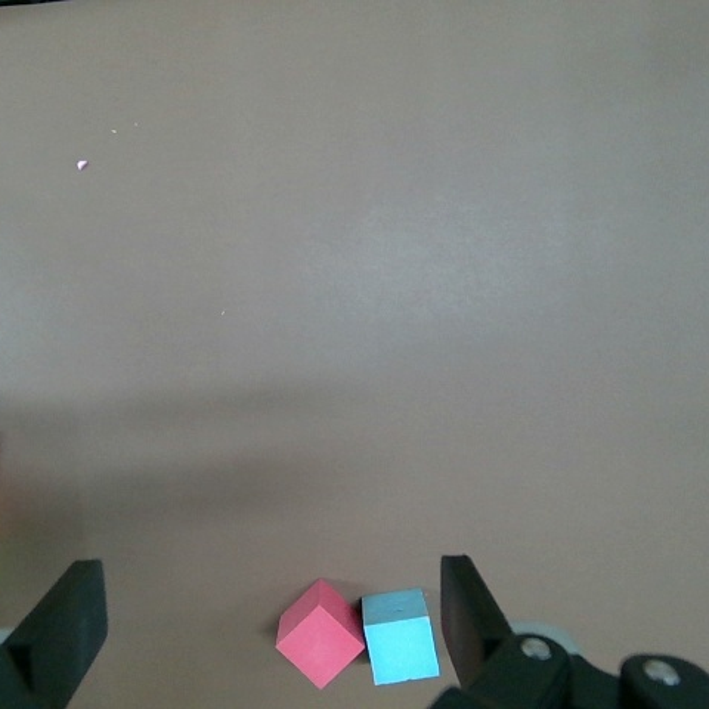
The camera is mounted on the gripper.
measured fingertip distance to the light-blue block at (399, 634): 0.42 metres
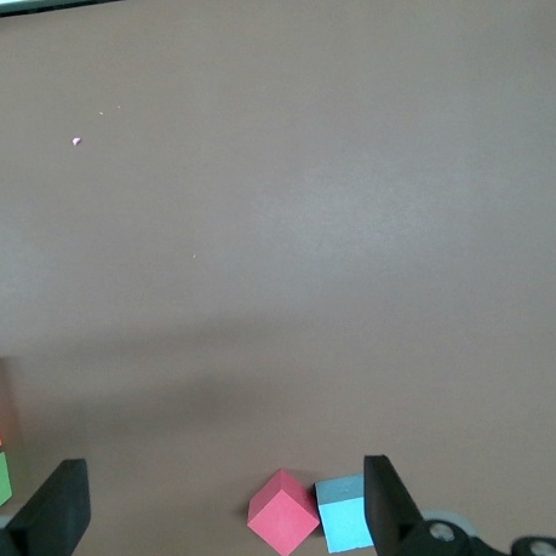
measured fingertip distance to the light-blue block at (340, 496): 0.43 metres
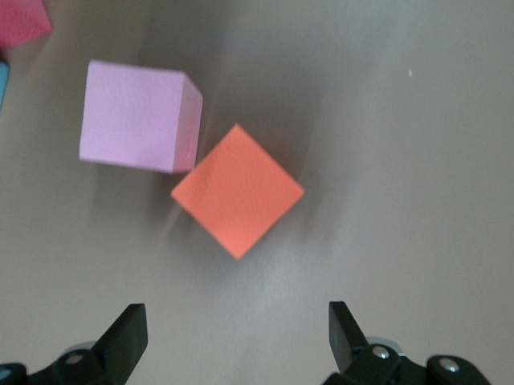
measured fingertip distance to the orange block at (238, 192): 0.07 metres
